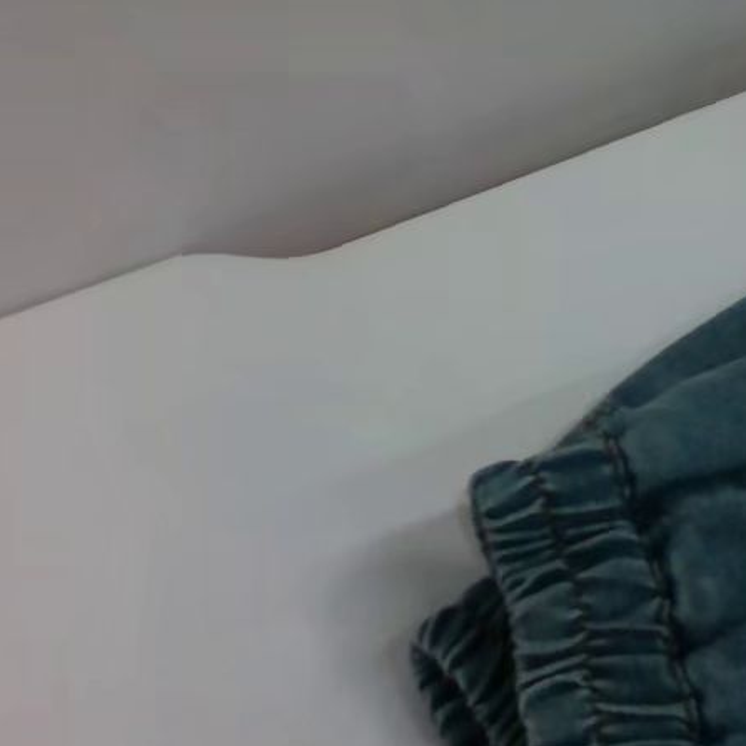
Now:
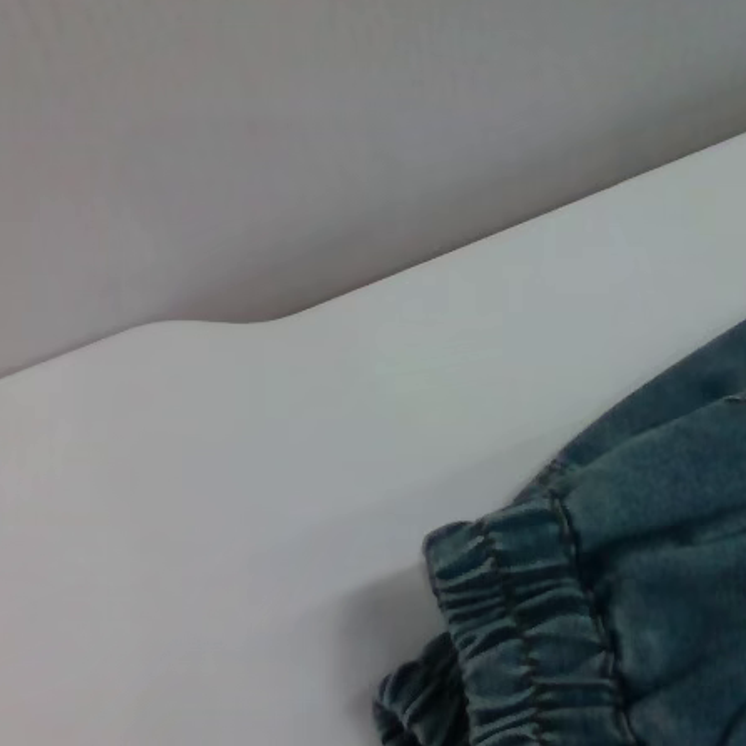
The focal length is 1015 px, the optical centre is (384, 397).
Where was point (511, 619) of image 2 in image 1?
[562, 562]
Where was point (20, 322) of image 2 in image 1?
[41, 253]
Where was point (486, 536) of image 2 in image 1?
[536, 476]
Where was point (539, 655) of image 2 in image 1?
[591, 599]
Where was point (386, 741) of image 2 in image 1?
[423, 687]
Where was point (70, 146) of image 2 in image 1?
[98, 61]
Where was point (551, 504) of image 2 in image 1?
[605, 445]
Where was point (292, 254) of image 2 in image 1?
[324, 189]
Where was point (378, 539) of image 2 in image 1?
[415, 481]
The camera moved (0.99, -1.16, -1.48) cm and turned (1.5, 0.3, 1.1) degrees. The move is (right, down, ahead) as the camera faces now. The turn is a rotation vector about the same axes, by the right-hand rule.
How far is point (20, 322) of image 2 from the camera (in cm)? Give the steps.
In image 1: (41, 253)
Lens distortion: small
Without the rotation = (41, 253) rotated by (-1.5, -0.3, -1.1) degrees = (34, 286)
Disparity in y = 286 - 322 = -36 px
Pixels from centre = 286 - 397 = -111 px
Depth = (focal length * move down - pixels from centre * move ahead) / disparity = (1015 * (-1.16) - (-111) * (-1.48)) / (-36) = (-1177.4 - 164.28) / (-36) = -1341.68 / (-36) = 37.3 cm
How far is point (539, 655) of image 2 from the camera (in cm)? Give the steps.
In image 1: (591, 599)
Lens distortion: small
Without the rotation = (591, 599) rotated by (-1.5, -0.3, -1.1) degrees = (591, 623)
Disparity in x = 591 - 539 = 52 px
Pixels from centre = 591 - 384 = 207 px
Depth = (focal length * move right - pixels from centre * move ahead) / disparity = (1015 * 0.99 - 207 * (-1.48)) / 52 = (1004.85 - (-306.36)) / 52 = 1311.21 / 52 = 25.2 cm
